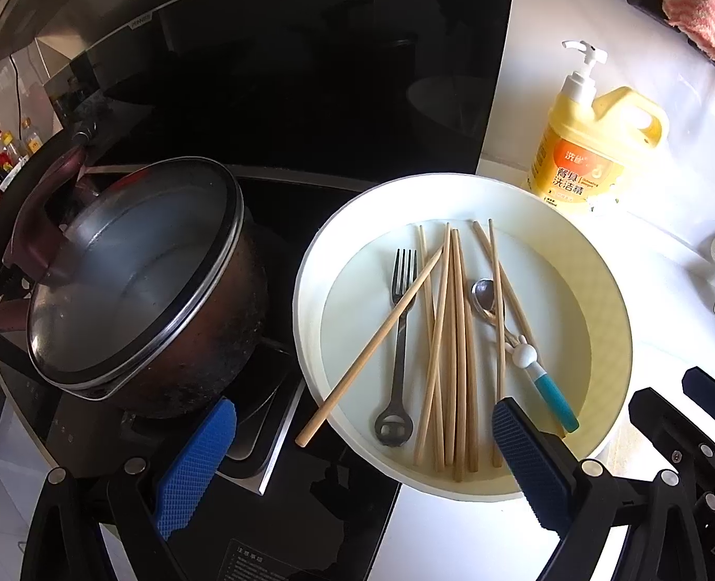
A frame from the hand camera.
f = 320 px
**distance camera the teal handle at pixel x=552, y=399
Options: 330 mm | 208 mm | 131 mm | 82 mm**
208 mm

**Please tell me the depth of the yellow detergent bottle at pixel x=589, y=143 as seen from the camera.
Options: 234 mm | 85 mm | 141 mm**
234 mm

**Can you estimate how far the white round basin at pixel x=610, y=295 is from the black cooktop at pixel x=312, y=524?
Options: 331 mm | 127 mm | 205 mm | 79 mm**
331 mm

**Give the depth of the metal fork at pixel x=400, y=336 relative to the camera.
Options: 1712 mm | 264 mm | 919 mm | 493 mm**
264 mm

**Range to the white round basin at pixel x=610, y=295?
Options: 51 mm | 109 mm | 24 mm | 230 mm**
230 mm

**Using depth, how far is point x=409, y=366 from the metal fork at pixel x=400, y=336?
Options: 11 mm | 42 mm | 17 mm | 27 mm**
27 mm

